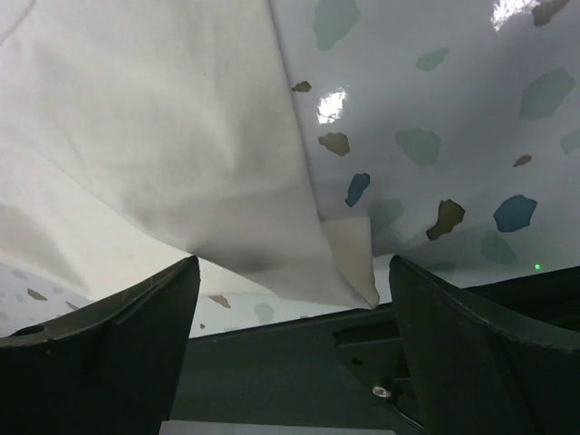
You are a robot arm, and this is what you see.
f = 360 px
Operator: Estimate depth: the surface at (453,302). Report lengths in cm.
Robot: 9.3 cm
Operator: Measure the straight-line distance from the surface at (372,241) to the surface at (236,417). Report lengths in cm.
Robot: 26.0 cm
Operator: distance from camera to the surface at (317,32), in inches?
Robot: 4.0 in
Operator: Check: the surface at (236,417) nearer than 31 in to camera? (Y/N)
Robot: Y
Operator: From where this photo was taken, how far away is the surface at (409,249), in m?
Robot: 0.142 m
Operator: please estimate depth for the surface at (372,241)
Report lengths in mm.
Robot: 146 mm
